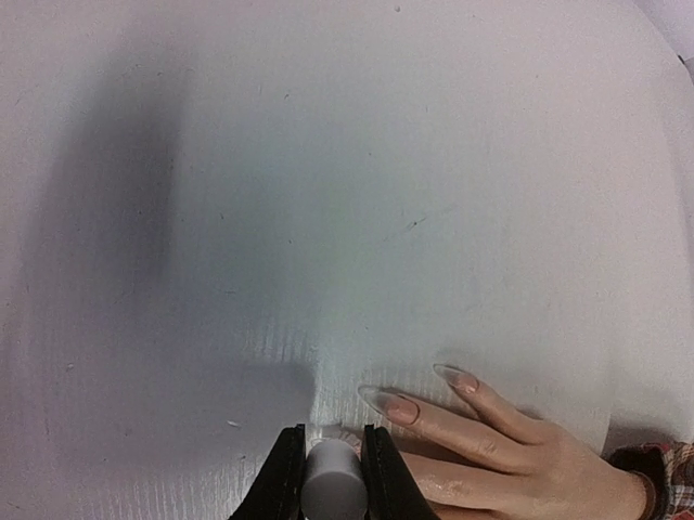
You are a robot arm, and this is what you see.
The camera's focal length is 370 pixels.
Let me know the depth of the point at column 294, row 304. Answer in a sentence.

Seen from the camera, the point at column 294, row 304 lies at a depth of 0.129 meters.

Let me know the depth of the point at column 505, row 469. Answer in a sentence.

Seen from the camera, the point at column 505, row 469 lies at a depth of 0.129 meters.

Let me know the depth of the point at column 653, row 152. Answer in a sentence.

Seen from the camera, the point at column 653, row 152 lies at a depth of 0.279 meters.

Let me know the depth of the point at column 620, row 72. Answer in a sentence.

Seen from the camera, the point at column 620, row 72 lies at a depth of 0.277 meters.

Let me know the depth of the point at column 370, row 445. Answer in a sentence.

Seen from the camera, the point at column 370, row 445 lies at a depth of 0.079 meters.

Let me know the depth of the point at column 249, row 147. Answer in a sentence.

Seen from the camera, the point at column 249, row 147 lies at a depth of 0.130 meters.

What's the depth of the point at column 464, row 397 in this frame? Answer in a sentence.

In camera coordinates, the point at column 464, row 397 has a depth of 0.144 meters.

